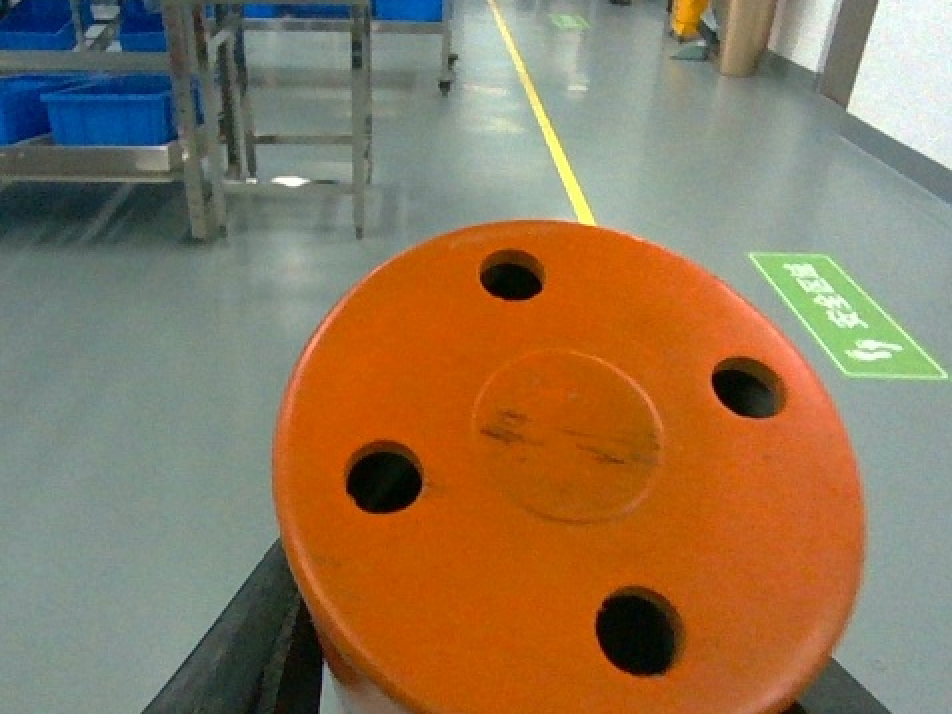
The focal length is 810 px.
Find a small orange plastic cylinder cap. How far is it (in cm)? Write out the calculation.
Location: (569, 479)
Opposite edges: (303, 590), (836, 412)
Apparent span = √((836 - 303)² + (590 - 412)²) = 562 px
Actual span ≈ 4.6 cm
Distance = focal length × actual span / apparent span = 810 × 4.6 / 562 = 6.6 cm
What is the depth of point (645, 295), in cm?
6.8
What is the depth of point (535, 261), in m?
0.070
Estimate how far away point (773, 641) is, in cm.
6.3
